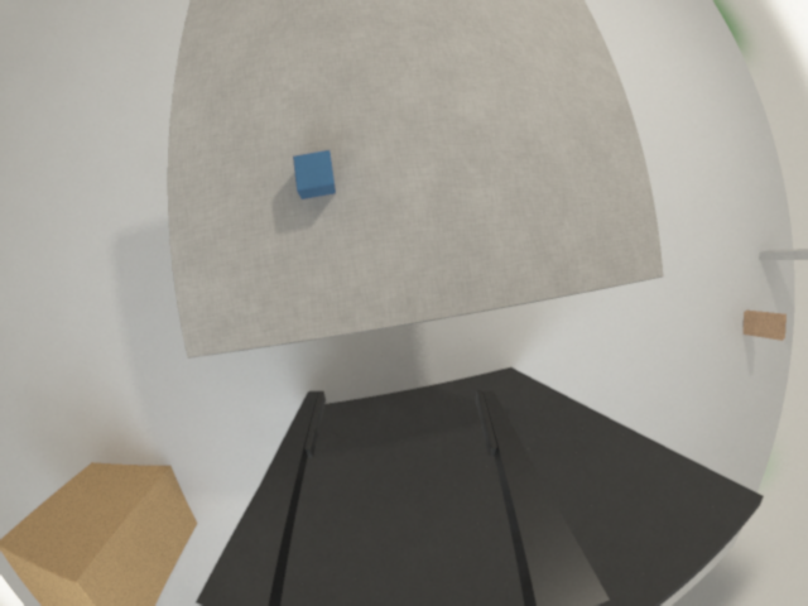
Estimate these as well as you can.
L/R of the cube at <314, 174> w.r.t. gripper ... Left.
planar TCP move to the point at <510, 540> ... Right by 6 in, down by 15 in.
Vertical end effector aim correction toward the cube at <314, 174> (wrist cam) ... Up.
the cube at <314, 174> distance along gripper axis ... 10 in.
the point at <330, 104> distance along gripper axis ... 13 in.
